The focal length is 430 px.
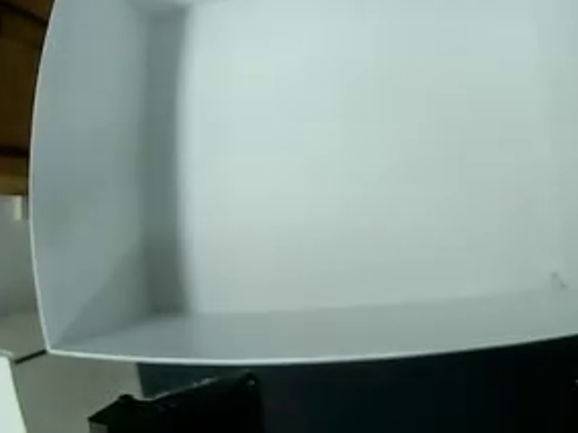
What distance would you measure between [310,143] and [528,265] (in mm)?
204

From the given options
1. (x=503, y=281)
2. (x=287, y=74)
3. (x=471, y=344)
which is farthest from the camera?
(x=287, y=74)

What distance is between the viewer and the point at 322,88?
35.0 cm

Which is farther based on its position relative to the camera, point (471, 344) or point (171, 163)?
point (171, 163)

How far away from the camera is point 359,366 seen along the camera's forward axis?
34.0cm

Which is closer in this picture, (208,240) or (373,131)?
(373,131)

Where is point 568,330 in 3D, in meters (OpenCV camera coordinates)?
(0.139, 0.059, 0.179)

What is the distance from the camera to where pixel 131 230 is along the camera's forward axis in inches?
14.93

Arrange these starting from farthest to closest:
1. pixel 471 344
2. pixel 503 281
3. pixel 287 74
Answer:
pixel 287 74
pixel 503 281
pixel 471 344

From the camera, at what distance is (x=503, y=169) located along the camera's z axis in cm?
31.0

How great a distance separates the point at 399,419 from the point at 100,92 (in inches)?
14.86

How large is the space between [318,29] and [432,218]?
7.53 inches

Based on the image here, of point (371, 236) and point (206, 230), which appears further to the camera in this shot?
point (206, 230)

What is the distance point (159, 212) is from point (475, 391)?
320mm

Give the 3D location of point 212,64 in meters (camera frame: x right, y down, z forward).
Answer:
(-0.077, -0.139, 0.380)

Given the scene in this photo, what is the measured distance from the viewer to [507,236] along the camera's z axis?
0.308 meters

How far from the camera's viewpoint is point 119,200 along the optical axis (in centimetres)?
36.4

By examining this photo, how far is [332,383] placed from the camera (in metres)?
0.346

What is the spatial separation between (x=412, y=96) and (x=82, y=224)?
28.3 cm

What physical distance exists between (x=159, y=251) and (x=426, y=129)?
10.22 inches

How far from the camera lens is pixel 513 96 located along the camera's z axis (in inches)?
12.11

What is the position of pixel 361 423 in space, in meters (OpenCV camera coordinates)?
(0.054, 0.179, 0.339)

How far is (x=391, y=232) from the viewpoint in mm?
333
